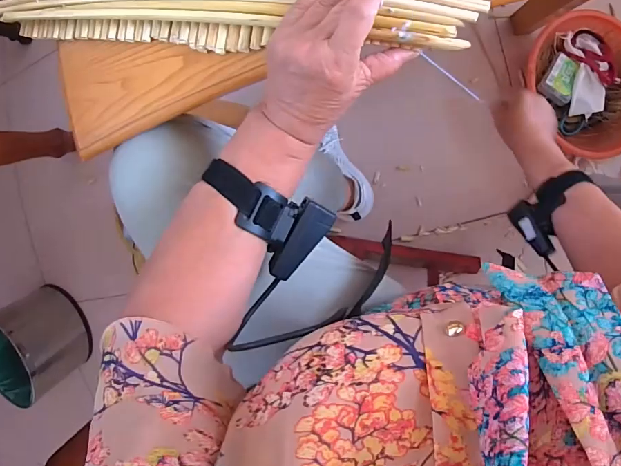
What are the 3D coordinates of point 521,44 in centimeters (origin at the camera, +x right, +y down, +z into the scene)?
(39.0, -35.5, 67.3)

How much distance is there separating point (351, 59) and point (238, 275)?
173 millimetres

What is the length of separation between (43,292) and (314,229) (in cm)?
96.0

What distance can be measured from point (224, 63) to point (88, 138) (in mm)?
158

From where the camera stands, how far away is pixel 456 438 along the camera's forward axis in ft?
0.605

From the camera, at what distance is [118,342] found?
26.5 cm

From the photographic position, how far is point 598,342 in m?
0.188

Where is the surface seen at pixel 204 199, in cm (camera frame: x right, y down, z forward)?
(-7.9, -2.3, 30.8)

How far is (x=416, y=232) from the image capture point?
2.578 feet

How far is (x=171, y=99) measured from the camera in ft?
1.118

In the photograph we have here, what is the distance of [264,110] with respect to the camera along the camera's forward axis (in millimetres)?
314

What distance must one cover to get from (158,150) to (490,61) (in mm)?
616

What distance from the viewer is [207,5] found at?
303 mm

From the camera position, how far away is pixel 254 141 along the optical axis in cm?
30.8

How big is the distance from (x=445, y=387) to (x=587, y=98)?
0.653 meters

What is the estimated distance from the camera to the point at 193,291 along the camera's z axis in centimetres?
29.1

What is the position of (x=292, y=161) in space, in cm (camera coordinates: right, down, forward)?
(-1.4, -5.3, 31.5)
